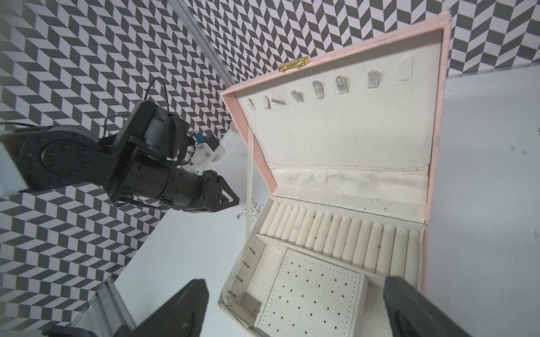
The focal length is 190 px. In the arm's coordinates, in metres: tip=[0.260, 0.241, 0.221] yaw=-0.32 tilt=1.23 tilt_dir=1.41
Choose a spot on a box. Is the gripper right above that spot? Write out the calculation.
Box: pixel (342, 117)
Going straight down, the gripper lands at: (344, 319)
Gap right in the image ≈ 0.052 m
Gap up in the image ≈ 0.154 m
Image right, in the arm's axes = (cos(yaw), sin(yaw)) = (cos(-0.32), sin(-0.32)) = (0.949, -0.315)
Image up, in the arm's axes = (-sin(yaw), cos(yaw)) = (0.315, 0.949)
Move = gap right × image right + gap up × image up = 0.052 × (0.949, -0.315) + 0.154 × (0.315, 0.949) = (0.098, 0.130) m
New position = tip + move = (0.260, 0.241) + (0.098, 0.130) = (0.358, 0.371) m
Length of the move = √(0.098² + 0.130²) = 0.163 m
Lined up (within 0.02 m)? 0.163 ≥ 0.02, so no
